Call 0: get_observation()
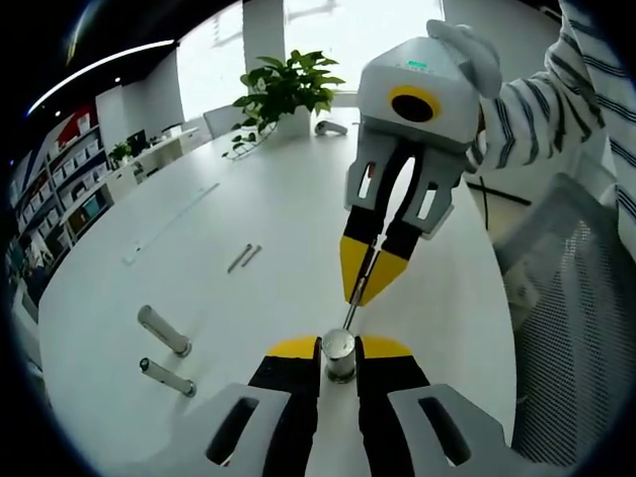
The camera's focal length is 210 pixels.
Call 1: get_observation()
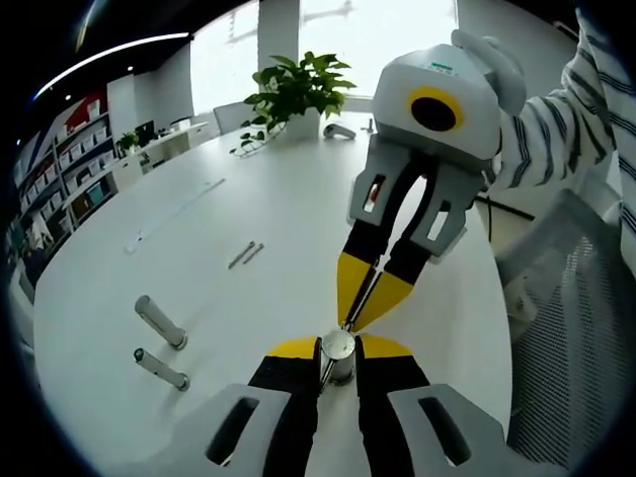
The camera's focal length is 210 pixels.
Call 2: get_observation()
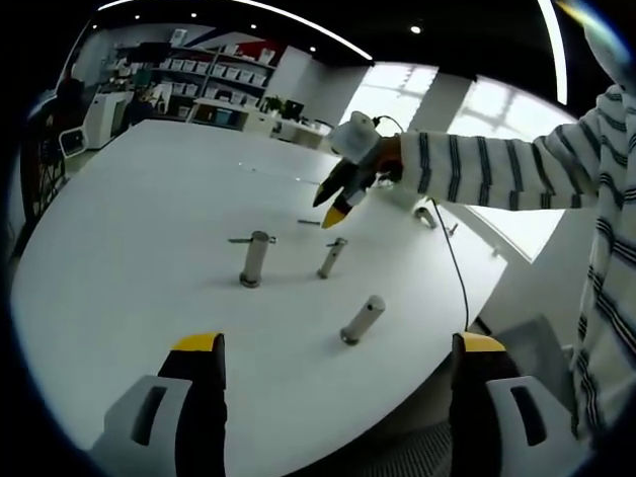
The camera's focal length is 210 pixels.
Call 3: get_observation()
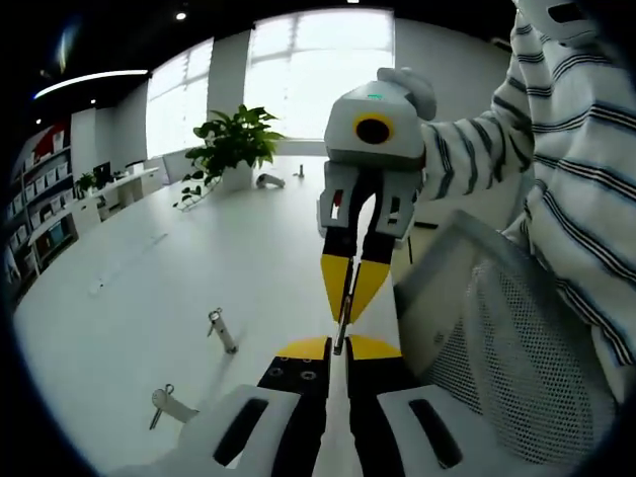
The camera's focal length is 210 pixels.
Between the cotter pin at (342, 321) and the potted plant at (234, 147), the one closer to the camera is the cotter pin.
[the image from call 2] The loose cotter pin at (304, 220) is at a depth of 0.41 m.
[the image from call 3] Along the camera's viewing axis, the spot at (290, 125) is 2.25 m out.
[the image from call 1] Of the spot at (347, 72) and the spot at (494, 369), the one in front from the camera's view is the spot at (494, 369).
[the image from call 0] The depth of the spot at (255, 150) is 0.67 m.
